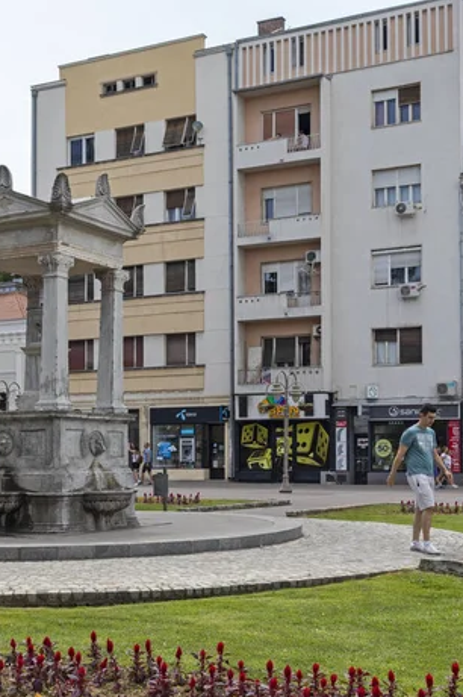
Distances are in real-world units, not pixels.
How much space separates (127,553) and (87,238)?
5788mm

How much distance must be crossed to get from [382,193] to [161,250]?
10.3m

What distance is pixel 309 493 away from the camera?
1492 inches

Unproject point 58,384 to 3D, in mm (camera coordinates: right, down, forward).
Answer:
(-2536, 520, 17486)

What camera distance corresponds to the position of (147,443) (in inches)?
2035

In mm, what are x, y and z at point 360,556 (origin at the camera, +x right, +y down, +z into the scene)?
(1652, 2657, 15310)

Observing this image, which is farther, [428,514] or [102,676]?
[428,514]

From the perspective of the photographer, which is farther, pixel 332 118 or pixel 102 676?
pixel 332 118

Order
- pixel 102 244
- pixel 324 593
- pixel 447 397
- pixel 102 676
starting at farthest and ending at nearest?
pixel 447 397 → pixel 102 244 → pixel 324 593 → pixel 102 676

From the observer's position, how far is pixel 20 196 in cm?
1799

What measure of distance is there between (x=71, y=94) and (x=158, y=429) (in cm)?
1636

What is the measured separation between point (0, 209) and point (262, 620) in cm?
1012

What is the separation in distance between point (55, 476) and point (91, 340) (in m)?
37.4

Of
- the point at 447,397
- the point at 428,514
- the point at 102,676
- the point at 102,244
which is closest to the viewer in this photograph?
the point at 102,676

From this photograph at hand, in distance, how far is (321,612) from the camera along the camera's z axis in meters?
10.3

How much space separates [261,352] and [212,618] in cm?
4018

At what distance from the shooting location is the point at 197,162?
51778mm

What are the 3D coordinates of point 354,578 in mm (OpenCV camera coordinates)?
(1342, 2495, 13048)

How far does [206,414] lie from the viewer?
50467 mm

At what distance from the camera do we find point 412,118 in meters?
47.3

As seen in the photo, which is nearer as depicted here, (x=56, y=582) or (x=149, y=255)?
(x=56, y=582)

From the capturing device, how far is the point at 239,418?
4955 centimetres

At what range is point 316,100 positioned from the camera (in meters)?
49.9
